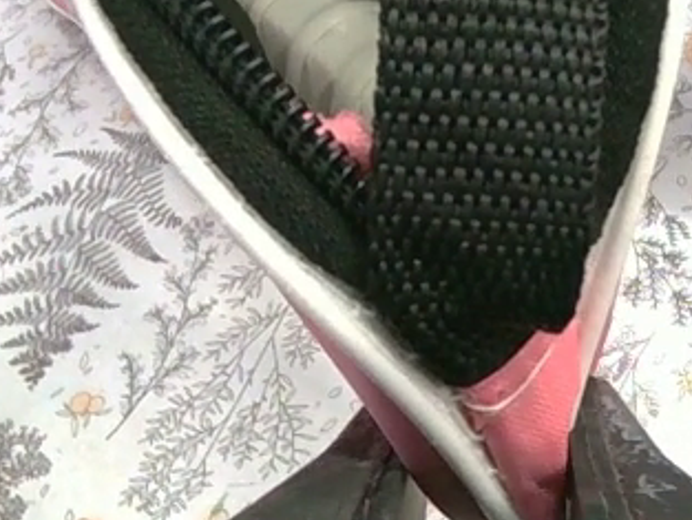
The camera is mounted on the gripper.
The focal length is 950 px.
1. Camera-to-spot at <147, 348> range? A rough figure will do.
Approximately 456mm.
2. From the camera, how far is the spot at <82, 450>? A rough figure will do.
Approximately 434mm.
3. What's the range from the camera to the spot at <122, 328>? A rough figure will do.
Approximately 467mm.
4. If you stretched a string from the spot at <147, 348> straight to the spot at <312, 224>, how long would it be? A rough figure will do.
Approximately 377mm.
5. Please verify whether the lens is less than 200mm from the spot at <7, 266>. (Y/N)
N.
6. Estimate, in the real 3D scene, the distance from the spot at <82, 450> to the spot at <533, 98>. A rough figure will do.
Approximately 386mm.
